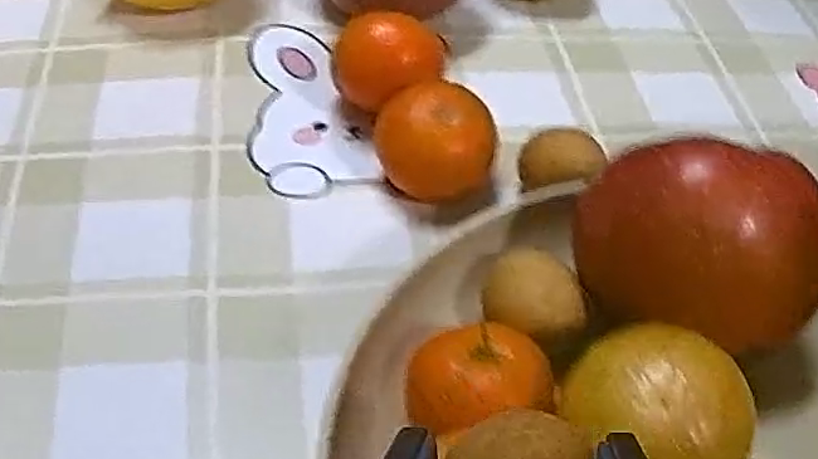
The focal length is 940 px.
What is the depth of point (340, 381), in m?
0.20
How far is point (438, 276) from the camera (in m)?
0.24
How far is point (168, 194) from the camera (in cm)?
27.6
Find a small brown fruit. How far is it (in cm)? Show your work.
Location: (560, 154)
Opposite edges: (517, 163), (603, 148)
Apparent span = √((603 − 517)² + (163 − 148)²) = 87 px
Actual span ≈ 2.7 cm
Depth = focal length × actual span / apparent span = 940 × 2.7 / 87 = 29.2 cm
